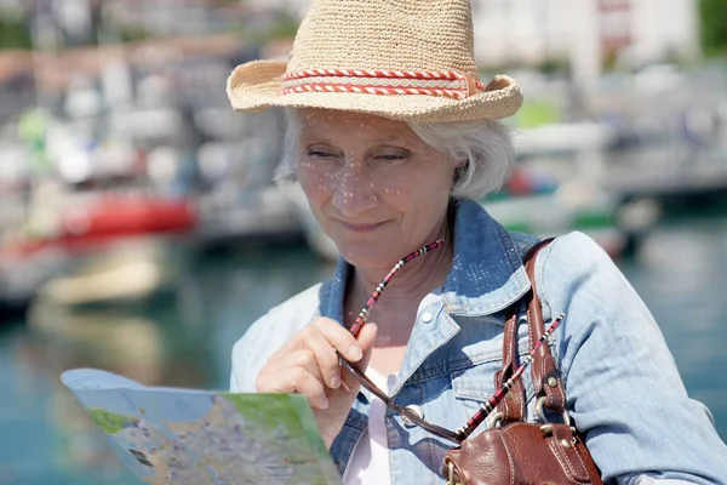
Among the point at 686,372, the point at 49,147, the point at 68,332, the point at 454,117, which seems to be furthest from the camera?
the point at 49,147

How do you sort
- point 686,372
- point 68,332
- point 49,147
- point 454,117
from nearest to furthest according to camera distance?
point 454,117
point 686,372
point 68,332
point 49,147

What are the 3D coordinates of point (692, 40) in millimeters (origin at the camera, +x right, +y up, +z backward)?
(10136, 6216, -36312)

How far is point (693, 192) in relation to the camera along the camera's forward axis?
17.8 meters

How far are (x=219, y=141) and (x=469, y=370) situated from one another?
23102 mm

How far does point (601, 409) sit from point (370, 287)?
356mm

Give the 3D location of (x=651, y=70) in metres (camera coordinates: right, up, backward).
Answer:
(6.83, 4.07, -27.95)

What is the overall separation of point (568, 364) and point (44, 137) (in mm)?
18588

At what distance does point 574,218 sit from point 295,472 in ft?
42.0

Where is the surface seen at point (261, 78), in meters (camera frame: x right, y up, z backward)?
(-0.13, 0.21, -1.54)

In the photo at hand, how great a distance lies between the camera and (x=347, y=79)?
1301 millimetres

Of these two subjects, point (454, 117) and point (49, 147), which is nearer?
point (454, 117)

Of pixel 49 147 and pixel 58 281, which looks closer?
pixel 58 281

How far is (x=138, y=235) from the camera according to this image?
15.2 meters

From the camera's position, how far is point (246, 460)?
121cm

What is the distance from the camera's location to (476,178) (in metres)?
1.40

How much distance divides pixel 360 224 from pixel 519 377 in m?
0.25

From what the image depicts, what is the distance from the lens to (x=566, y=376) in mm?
1247

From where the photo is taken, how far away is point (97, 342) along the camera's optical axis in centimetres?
1270

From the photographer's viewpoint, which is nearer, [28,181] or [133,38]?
[28,181]

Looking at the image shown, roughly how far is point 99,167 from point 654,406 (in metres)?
16.3

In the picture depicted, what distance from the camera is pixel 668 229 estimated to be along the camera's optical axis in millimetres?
16688

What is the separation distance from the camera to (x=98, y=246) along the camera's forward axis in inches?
588
